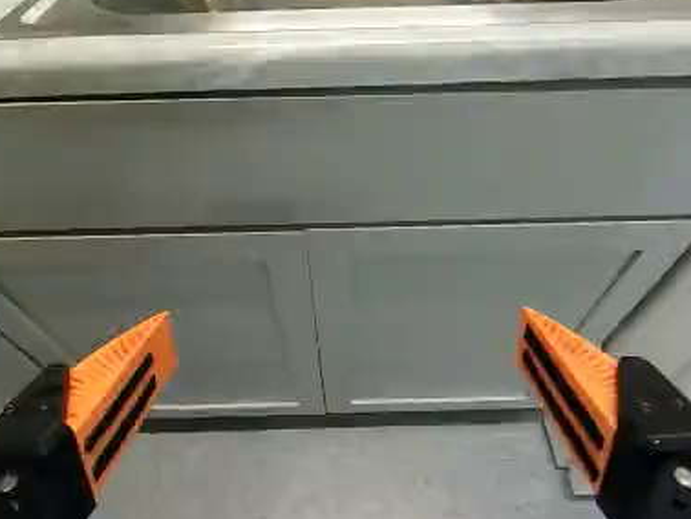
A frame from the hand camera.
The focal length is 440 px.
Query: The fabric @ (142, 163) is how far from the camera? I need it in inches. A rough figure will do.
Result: Can't see any fabric.
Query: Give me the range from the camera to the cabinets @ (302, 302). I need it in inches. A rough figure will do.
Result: Roughly 24in.
